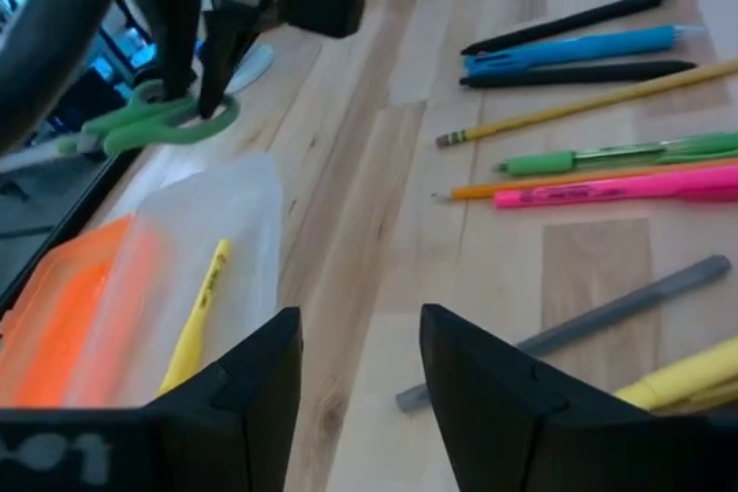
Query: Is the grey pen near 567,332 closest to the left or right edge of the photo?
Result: right
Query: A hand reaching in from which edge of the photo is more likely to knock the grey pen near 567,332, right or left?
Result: right
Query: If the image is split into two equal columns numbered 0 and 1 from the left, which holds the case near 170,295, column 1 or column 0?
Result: column 0
